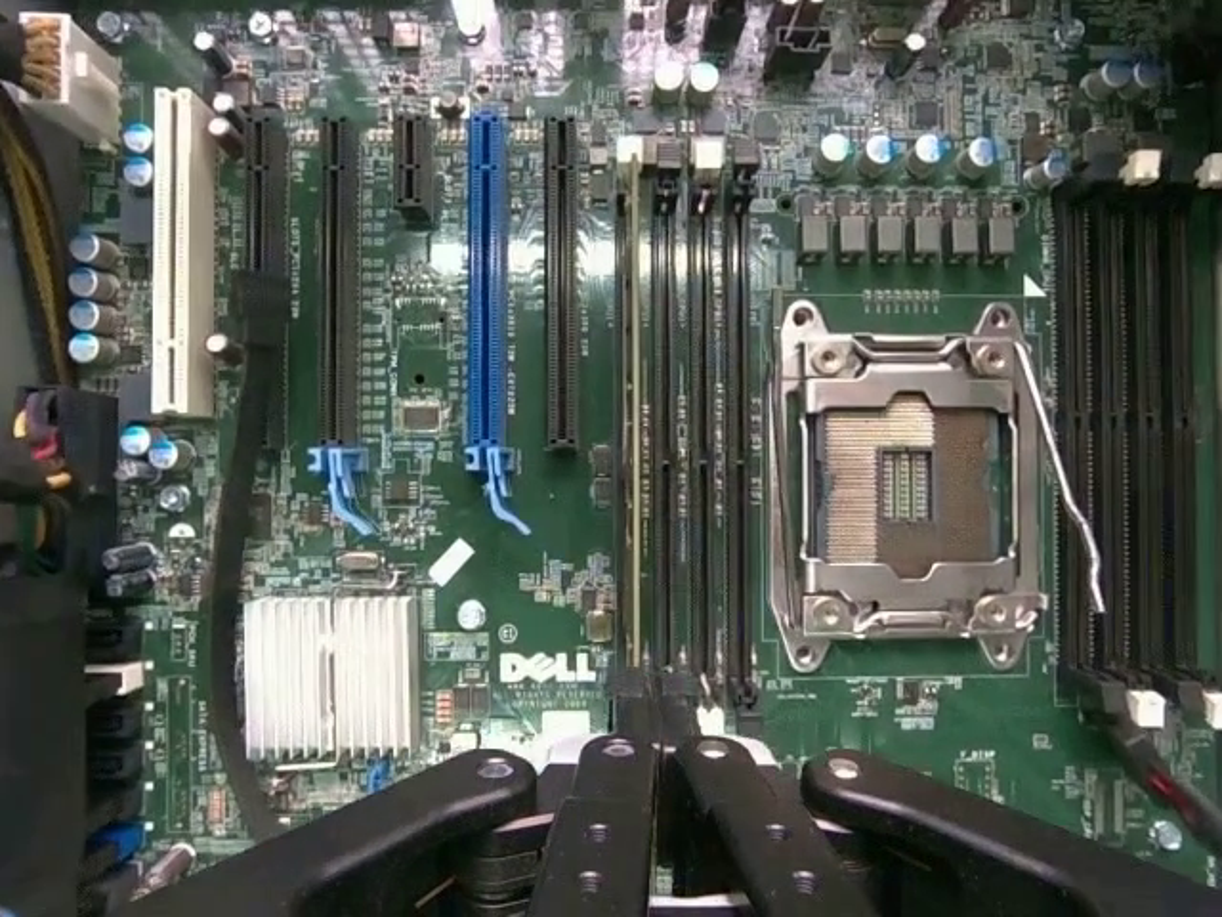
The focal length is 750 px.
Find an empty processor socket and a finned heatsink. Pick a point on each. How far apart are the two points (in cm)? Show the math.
Empty processor socket: pixel (907, 467), depth ≈ 20.8 cm
Finned heatsink: pixel (329, 671), depth ≈ 20.0 cm
Difference across the image ≈ 16.7 cm
Depth difference = 20.8 - 20.0 = 0.8 cm
Distance = sqrt(difference across the image^2 + depth difference^2) = sqrt(16.7^2 + 0.8^2) = 16.7 cm
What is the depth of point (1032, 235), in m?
0.212
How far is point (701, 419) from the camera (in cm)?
20.8
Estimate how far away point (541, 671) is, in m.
0.208
